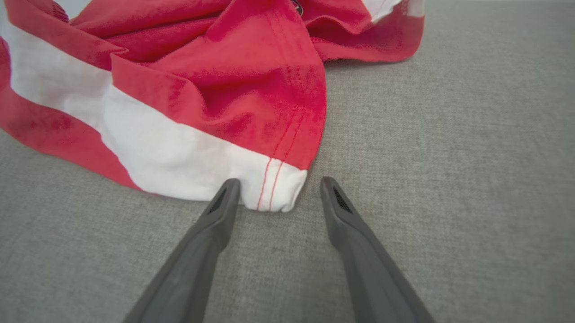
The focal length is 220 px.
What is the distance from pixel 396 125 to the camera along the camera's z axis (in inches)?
4.54

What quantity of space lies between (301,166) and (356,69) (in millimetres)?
88

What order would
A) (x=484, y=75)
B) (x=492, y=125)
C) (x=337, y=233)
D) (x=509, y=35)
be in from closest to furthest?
(x=337, y=233), (x=492, y=125), (x=484, y=75), (x=509, y=35)

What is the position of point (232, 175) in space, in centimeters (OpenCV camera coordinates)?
(-2.7, -0.1, 10.8)

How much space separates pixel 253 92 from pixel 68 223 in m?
0.13

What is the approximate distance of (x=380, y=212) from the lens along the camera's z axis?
93 millimetres

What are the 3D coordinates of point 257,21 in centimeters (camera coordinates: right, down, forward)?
(-1.9, -9.7, 13.5)

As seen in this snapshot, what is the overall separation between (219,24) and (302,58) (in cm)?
6.5

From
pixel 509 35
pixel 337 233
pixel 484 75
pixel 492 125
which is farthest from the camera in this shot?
pixel 509 35

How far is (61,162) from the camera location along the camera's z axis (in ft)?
0.49

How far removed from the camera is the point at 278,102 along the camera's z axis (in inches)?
4.86

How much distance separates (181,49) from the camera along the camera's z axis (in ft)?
0.48

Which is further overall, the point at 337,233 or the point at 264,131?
the point at 264,131

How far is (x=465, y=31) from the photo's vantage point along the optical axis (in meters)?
0.16

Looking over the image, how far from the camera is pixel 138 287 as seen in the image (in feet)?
0.31

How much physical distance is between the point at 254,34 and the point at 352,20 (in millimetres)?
66

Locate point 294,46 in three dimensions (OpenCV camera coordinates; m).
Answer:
(0.004, -0.073, 0.123)

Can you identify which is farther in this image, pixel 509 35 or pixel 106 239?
pixel 509 35

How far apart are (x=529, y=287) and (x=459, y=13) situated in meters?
0.22

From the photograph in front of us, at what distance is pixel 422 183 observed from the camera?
0.10 metres

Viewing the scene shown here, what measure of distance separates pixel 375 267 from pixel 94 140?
16.9cm

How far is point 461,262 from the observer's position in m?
0.08
